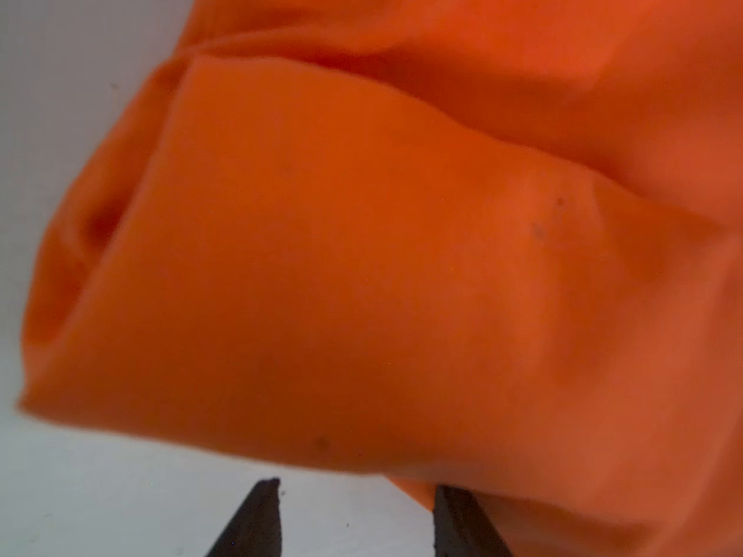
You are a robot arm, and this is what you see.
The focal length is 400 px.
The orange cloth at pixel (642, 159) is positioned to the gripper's right.
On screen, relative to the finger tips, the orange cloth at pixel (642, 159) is higher.
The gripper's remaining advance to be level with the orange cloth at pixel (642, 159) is 2.8 cm.
